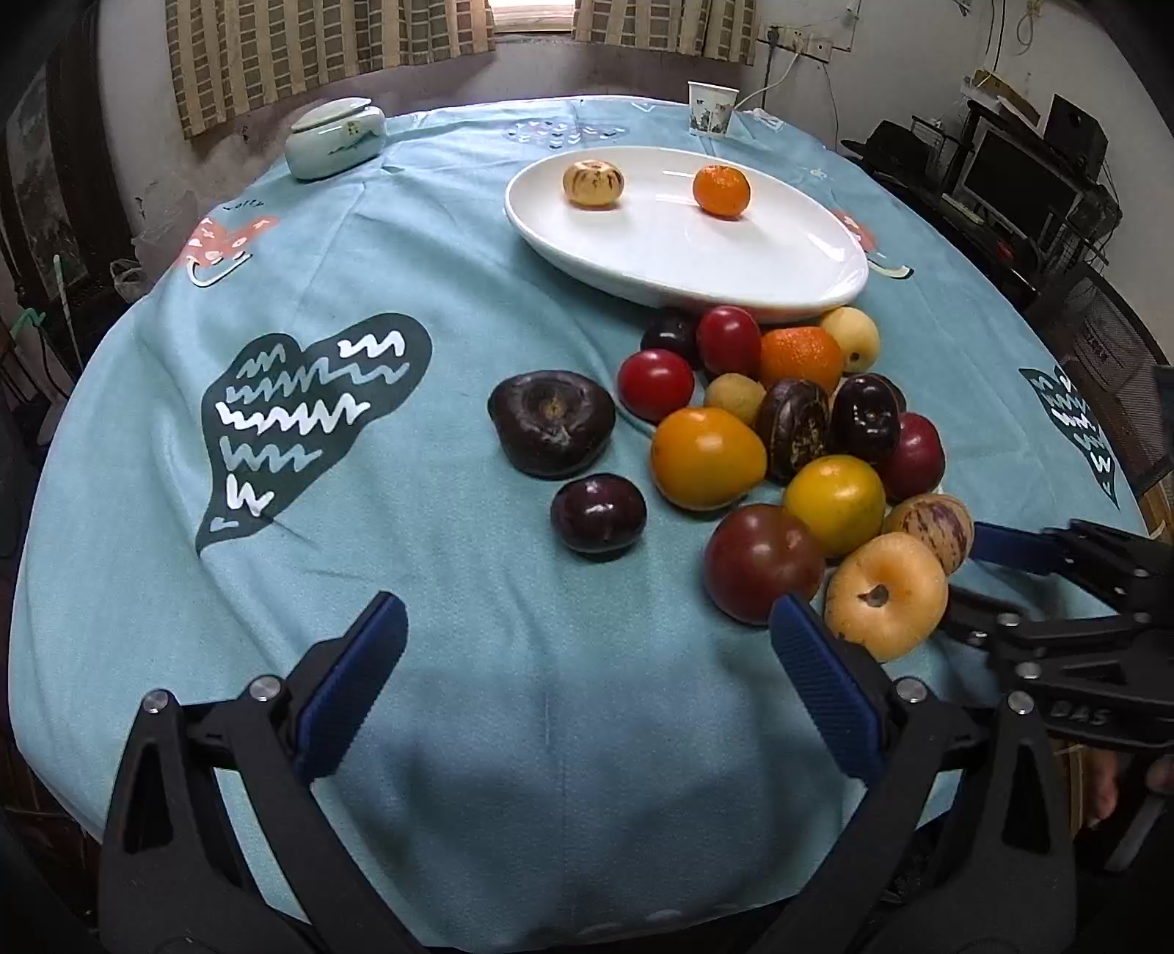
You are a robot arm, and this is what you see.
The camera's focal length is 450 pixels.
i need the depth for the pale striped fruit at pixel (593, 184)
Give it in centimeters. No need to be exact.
The distance between the lens and the pale striped fruit at pixel (593, 184) is 28 centimeters.

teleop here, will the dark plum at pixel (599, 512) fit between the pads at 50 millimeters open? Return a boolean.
True

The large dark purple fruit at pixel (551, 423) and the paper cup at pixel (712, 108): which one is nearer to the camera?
Between the large dark purple fruit at pixel (551, 423) and the paper cup at pixel (712, 108), the lens is nearest to the large dark purple fruit.

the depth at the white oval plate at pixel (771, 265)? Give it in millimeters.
The distance from the camera to the white oval plate at pixel (771, 265) is 273 millimeters.

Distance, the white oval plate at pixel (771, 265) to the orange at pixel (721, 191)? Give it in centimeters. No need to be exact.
In the real scene, the white oval plate at pixel (771, 265) and the orange at pixel (721, 191) are separated by 8 centimeters, point to point.

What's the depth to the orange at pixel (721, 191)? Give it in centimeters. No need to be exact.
Along the camera's viewing axis, the orange at pixel (721, 191) is 29 centimeters out.

